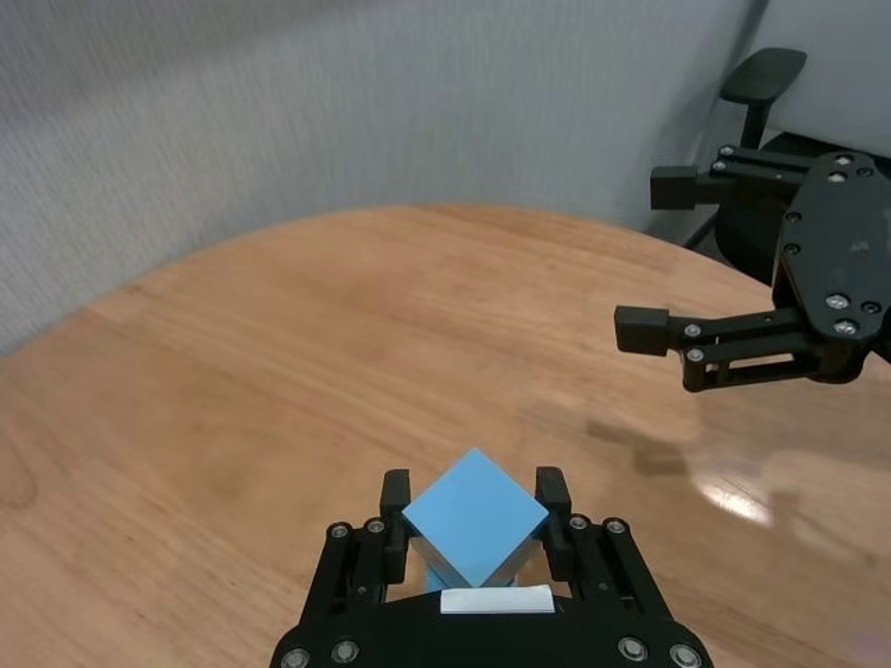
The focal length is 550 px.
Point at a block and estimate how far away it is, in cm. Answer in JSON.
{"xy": [475, 521], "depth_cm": 15.2}
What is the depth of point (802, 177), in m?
0.208
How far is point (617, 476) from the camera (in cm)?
26.5
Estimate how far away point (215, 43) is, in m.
0.359
